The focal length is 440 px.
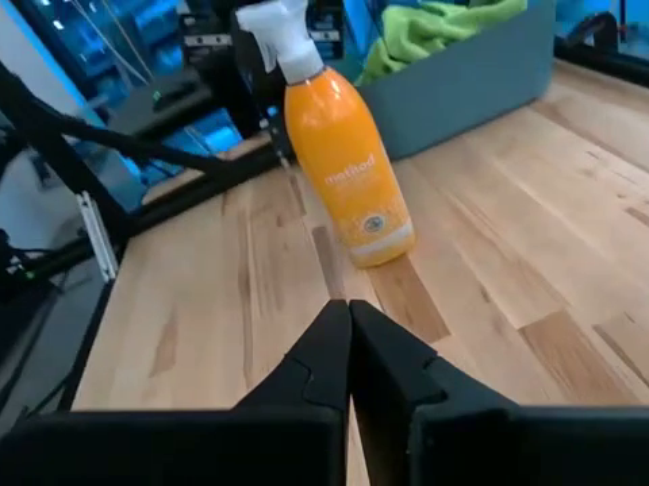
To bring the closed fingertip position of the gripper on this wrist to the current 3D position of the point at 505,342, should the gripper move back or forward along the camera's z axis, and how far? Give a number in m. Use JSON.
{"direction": "forward", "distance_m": 0.222}

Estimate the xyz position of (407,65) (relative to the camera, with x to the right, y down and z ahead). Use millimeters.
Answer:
(94, -203, 501)

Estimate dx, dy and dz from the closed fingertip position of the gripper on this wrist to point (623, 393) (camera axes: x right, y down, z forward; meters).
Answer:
(0.178, 0.075, 0.165)

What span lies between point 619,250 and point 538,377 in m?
0.133

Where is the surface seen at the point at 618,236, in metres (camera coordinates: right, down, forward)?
(0.240, -0.005, 0.362)

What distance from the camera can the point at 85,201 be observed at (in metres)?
0.700

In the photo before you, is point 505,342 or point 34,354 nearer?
point 505,342

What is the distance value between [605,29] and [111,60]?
359.4 cm

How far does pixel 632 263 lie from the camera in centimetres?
34.0

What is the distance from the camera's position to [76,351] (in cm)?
55.6

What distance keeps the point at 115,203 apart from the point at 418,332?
58.3 cm

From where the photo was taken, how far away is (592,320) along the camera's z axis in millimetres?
317

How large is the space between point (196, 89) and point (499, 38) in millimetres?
834

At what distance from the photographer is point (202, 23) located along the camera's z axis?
45.8 cm

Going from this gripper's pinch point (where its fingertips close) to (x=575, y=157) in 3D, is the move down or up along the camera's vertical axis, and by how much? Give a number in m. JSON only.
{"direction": "up", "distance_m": 0.107}

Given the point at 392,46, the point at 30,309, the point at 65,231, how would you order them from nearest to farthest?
the point at 392,46, the point at 30,309, the point at 65,231

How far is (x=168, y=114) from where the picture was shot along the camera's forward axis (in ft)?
3.627

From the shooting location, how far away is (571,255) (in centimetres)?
36.7

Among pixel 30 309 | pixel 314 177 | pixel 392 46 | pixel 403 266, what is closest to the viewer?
pixel 314 177

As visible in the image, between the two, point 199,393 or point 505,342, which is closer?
point 505,342

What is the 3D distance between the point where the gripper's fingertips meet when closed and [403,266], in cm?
33.4

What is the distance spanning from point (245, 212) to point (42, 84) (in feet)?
11.428

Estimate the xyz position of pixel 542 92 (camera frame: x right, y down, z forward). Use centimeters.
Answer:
(27.7, -19.2, 56.2)

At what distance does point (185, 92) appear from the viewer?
112.9 cm

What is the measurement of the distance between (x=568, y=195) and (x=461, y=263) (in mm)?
124

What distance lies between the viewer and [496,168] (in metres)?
0.496
